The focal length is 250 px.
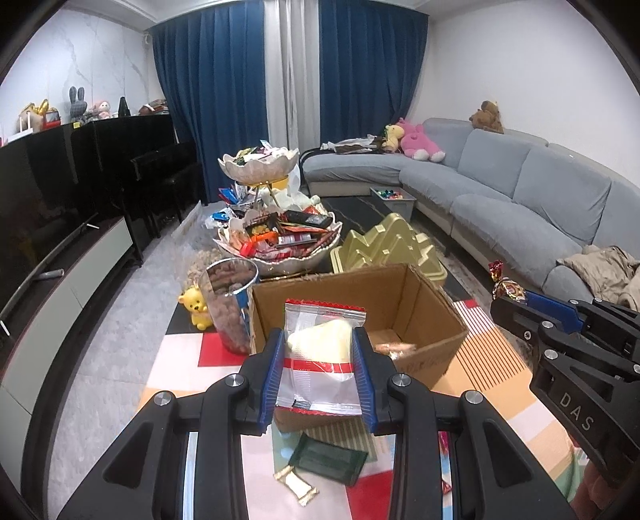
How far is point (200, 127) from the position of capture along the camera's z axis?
200.1 cm

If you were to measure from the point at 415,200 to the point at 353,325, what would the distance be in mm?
1737

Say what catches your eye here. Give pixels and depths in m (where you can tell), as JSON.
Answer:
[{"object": "cardboard box", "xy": [420, 316], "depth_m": 0.337}, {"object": "clear snack bag", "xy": [320, 360]}]

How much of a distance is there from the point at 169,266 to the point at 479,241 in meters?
1.84

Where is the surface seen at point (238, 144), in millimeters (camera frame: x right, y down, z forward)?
(-799, -1287, 2159)

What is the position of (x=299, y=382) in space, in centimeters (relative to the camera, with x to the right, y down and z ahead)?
(-0.8, 5.1, 10.5)

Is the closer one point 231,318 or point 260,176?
point 231,318

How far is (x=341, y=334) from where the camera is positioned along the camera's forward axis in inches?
4.64

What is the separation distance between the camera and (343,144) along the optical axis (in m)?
2.10

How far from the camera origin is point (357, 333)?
11.0cm

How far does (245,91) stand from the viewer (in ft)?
6.15

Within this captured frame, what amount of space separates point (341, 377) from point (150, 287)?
1.52 metres

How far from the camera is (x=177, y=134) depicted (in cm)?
204.0

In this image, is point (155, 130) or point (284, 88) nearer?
point (155, 130)

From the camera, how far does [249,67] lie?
173.8 centimetres

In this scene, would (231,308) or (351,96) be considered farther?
(351,96)

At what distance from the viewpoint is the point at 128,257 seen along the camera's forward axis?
4.219 feet

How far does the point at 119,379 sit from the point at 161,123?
2.34 m
